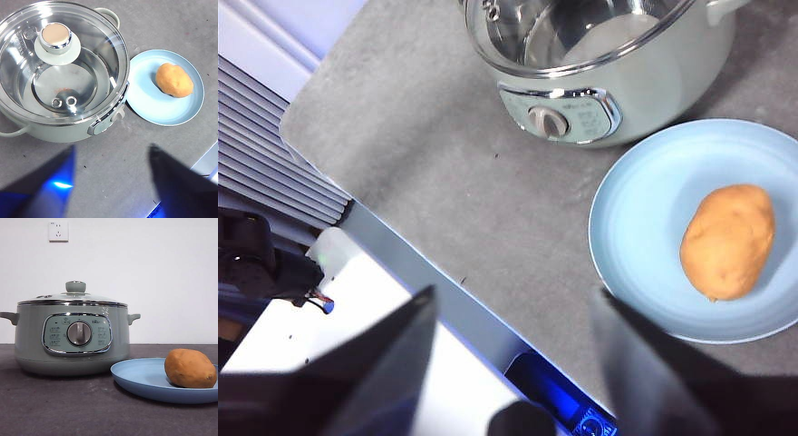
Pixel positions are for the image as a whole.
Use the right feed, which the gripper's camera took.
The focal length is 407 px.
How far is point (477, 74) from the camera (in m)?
0.575
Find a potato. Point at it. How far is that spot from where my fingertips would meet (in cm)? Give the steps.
Where the fingertips would meet: at (514, 295), depth ~ 13.4 cm
Potato: at (729, 240), depth ~ 30.5 cm
Forward = object depth - fingertip depth = 30.5 - 13.4 = 17.1 cm
Right of the fingertips ~ 15.9 cm
Down from the fingertips ~ -0.8 cm
Total distance = sqrt(forward**2 + right**2 + down**2) = sqrt(17.1**2 + 15.9**2 + (-0.8)**2) = 23.4 cm
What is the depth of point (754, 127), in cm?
36.4
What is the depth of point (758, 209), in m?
0.308
